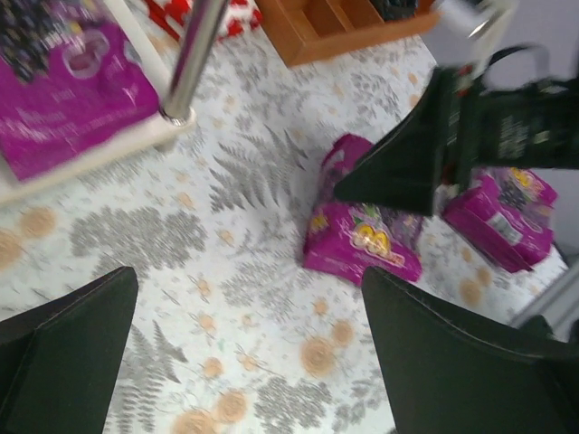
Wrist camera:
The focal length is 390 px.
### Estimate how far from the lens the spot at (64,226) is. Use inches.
13.6 inches

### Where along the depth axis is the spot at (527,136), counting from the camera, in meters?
0.282 meters

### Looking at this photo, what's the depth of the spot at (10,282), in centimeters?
31.1 centimeters

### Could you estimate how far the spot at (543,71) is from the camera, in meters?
0.678 meters

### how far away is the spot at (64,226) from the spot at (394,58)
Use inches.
22.5 inches

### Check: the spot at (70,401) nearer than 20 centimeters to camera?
Yes

